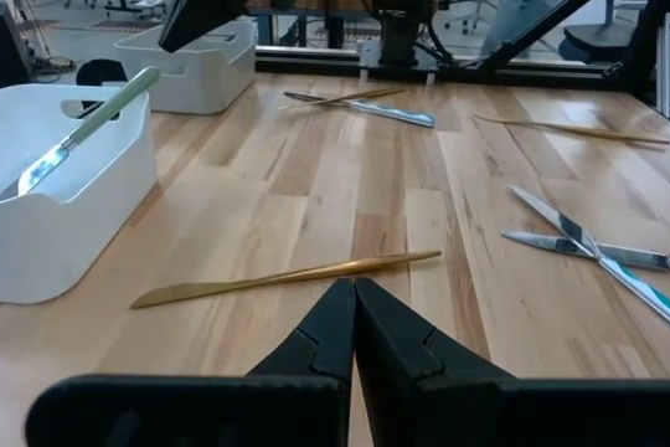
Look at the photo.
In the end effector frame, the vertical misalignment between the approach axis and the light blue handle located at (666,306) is 3.2 inches down.
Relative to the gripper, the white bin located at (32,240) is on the left.
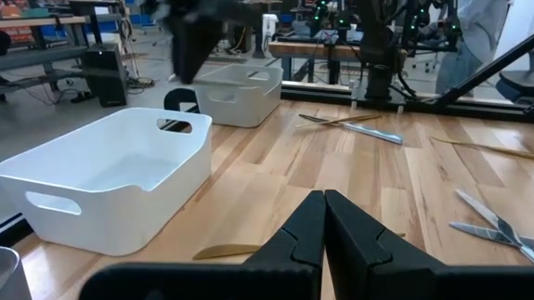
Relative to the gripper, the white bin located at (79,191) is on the left.
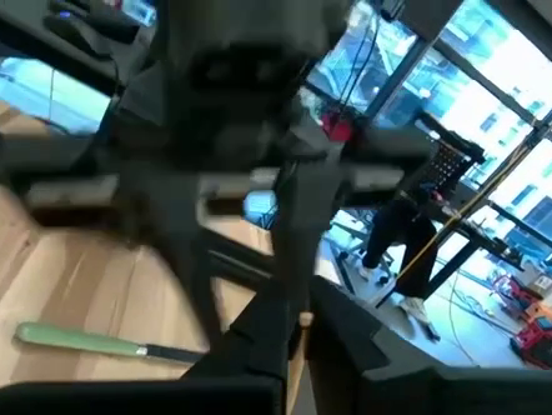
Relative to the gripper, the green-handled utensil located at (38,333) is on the left.
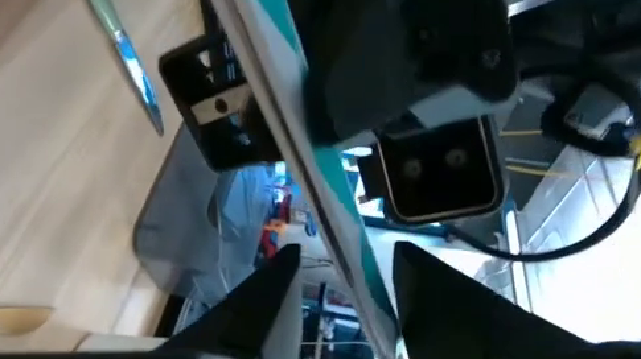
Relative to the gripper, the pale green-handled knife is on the left.
